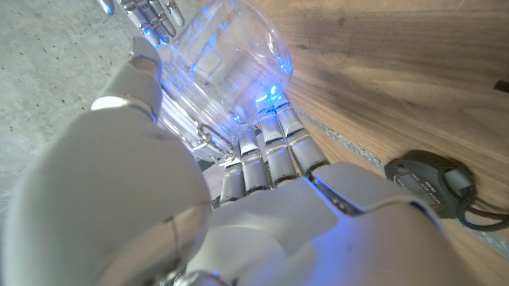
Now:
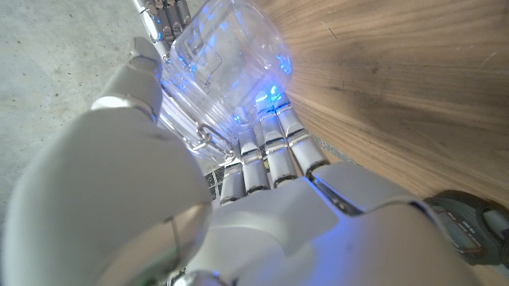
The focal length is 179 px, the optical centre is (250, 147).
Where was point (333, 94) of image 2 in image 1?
[300, 53]
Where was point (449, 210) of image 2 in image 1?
[414, 172]
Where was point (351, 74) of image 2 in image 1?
[316, 28]
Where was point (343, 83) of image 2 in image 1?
[309, 39]
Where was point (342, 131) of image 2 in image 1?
[312, 95]
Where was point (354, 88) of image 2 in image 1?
[320, 45]
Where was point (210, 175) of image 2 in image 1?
hidden
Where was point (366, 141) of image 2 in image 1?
[335, 105]
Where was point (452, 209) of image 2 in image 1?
[416, 171]
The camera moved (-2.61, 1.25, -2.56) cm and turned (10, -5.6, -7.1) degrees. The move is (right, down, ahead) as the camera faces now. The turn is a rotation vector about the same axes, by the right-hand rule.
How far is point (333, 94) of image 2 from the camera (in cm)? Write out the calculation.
In image 1: (300, 53)
Lens distortion: small, but non-square pixels can throw off triangulation
Depth by eye ≈ 29.2 cm
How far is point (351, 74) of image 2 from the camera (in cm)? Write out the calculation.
In image 1: (316, 28)
Lens distortion: small, but non-square pixels can throw off triangulation
Depth by eye ≈ 24.3 cm
